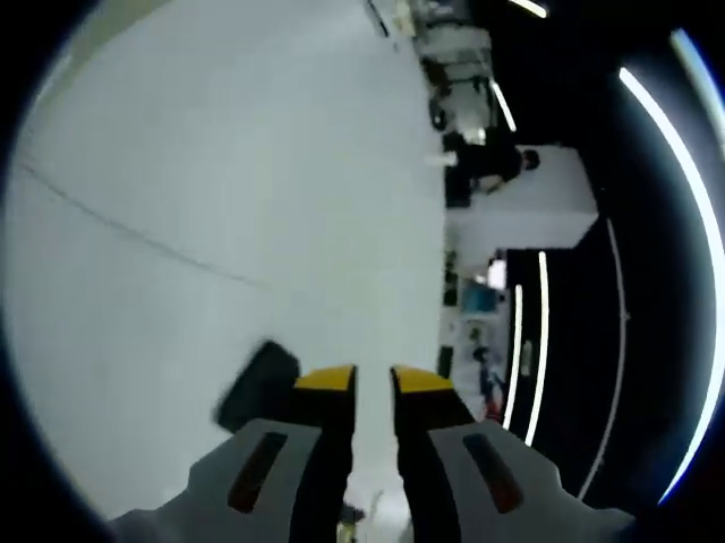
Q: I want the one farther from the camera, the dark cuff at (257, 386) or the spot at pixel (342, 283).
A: spot at pixel (342, 283)
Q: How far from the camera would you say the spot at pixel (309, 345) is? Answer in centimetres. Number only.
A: 23.4
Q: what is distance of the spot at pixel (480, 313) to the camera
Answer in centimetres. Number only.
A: 207.5
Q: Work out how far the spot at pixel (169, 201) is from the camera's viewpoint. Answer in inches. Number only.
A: 4.1
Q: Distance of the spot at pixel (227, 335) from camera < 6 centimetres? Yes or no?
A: No.
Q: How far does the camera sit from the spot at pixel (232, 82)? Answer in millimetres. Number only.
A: 127
